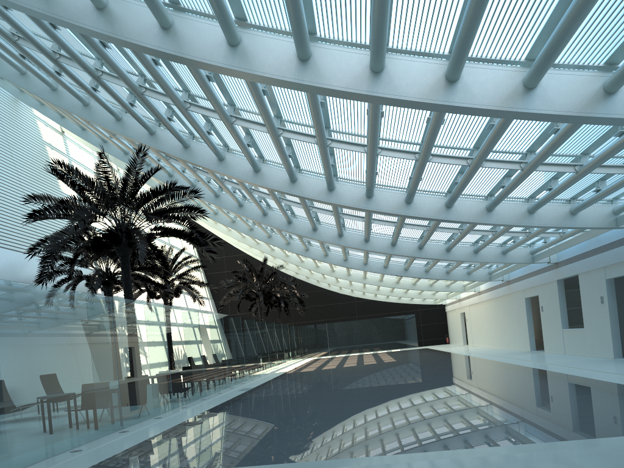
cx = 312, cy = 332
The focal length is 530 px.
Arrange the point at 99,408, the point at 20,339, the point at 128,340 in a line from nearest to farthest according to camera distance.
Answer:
1. the point at 20,339
2. the point at 99,408
3. the point at 128,340

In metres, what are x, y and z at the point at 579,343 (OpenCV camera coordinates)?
(8.72, 0.34, 17.33)

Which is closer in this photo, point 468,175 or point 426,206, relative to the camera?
point 468,175

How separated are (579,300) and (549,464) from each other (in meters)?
17.2

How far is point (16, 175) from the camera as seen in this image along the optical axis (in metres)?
21.0

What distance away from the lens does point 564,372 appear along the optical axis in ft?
43.0

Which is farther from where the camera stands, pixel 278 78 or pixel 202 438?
pixel 202 438

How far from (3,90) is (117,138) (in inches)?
360

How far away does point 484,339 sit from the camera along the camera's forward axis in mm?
30856

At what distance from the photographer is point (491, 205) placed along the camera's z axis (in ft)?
40.1

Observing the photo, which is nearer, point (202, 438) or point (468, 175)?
point (202, 438)

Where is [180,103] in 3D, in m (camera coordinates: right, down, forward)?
(-2.49, -4.35, 10.08)

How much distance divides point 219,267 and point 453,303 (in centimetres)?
1934

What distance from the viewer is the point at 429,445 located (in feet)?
21.3

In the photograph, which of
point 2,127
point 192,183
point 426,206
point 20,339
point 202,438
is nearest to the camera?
point 20,339

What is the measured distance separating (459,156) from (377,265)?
15184mm

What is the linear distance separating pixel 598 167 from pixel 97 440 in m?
10.2

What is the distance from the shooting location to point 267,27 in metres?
6.98

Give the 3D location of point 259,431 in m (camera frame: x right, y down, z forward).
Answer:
(-0.87, 1.64, 8.86)

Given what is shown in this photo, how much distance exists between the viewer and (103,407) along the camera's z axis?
9812 mm

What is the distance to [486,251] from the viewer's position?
60.9 feet

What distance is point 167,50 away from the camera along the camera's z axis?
7.04 m

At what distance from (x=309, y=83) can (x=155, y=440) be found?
19.8 ft
